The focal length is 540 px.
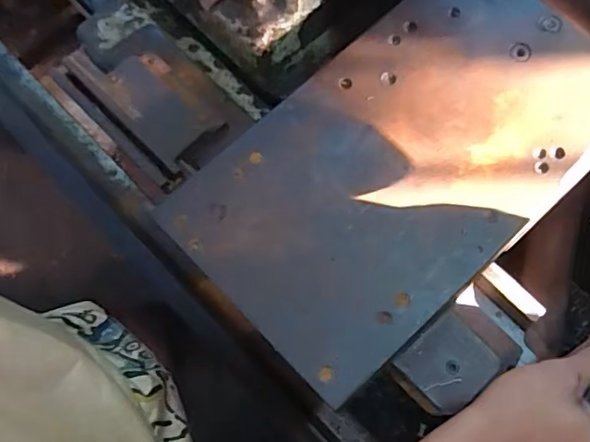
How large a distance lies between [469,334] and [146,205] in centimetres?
45.8

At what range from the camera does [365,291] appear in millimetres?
414

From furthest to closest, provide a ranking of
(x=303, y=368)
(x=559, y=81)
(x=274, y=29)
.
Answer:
(x=274, y=29), (x=559, y=81), (x=303, y=368)

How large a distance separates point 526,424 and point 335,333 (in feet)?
0.514

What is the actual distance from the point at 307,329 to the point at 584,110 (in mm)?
297

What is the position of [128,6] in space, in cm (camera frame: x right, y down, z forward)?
(-16.1, -20.9, 60.8)

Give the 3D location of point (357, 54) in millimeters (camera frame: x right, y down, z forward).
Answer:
(58, -139, 488)

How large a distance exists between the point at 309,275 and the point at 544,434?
0.670 feet

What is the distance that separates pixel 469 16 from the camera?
1.609 ft

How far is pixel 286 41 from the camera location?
1.767 ft

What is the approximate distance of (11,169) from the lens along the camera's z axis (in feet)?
5.648

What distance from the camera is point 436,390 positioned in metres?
0.423

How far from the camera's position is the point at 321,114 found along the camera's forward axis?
0.471 meters

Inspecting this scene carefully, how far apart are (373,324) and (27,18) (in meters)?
1.064

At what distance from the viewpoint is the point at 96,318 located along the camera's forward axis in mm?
593

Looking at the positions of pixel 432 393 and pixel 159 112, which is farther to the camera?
pixel 159 112

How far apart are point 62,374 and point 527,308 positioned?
0.391 meters

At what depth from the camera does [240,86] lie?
22.56 inches

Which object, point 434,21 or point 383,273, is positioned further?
point 434,21

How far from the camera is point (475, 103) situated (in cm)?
45.7

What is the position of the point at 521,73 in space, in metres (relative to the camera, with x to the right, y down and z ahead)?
(0.197, -0.123, 0.465)

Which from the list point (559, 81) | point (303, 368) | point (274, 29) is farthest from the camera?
point (274, 29)

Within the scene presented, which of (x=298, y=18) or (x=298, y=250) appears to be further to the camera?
(x=298, y=18)
